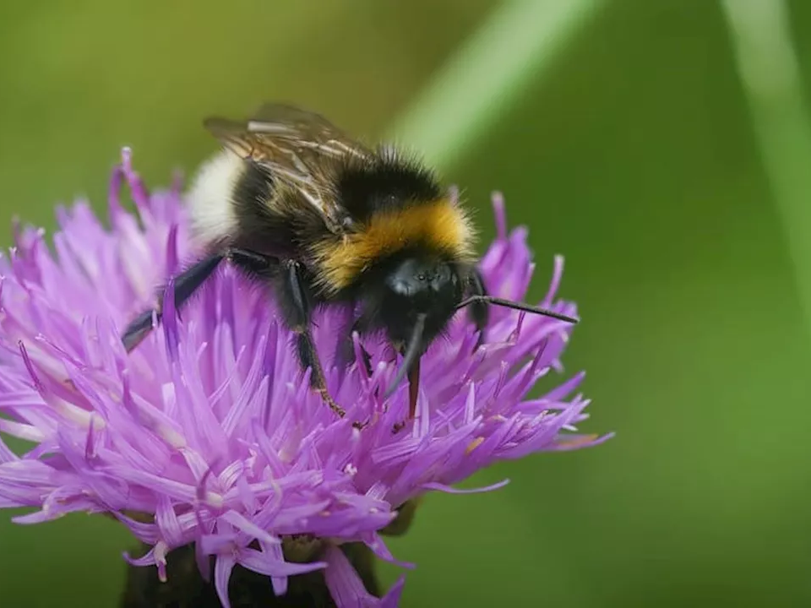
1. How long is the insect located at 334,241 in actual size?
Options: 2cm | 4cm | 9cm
2cm
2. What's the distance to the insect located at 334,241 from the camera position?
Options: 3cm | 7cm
7cm
